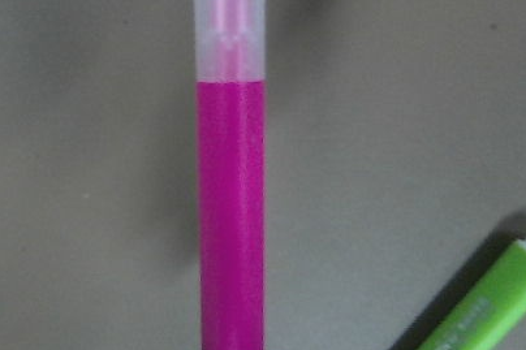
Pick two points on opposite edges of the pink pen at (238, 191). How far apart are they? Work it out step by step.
True size ~ 1.5 cm
Edge pixels: (199, 191), (263, 191)
Apparent size = 263 - 199 = 64 px
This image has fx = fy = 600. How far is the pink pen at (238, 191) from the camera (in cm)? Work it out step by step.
Depth = focal length * true size / apparent size = 600 * 1.5 / 64 = 14.1 cm
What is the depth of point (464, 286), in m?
0.189
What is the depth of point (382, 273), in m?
0.189
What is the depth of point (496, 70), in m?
0.171
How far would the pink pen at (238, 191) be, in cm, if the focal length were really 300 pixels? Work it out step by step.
Depth = focal length * true size / apparent size = 300 * 1.5 / 64 = 7.0 cm
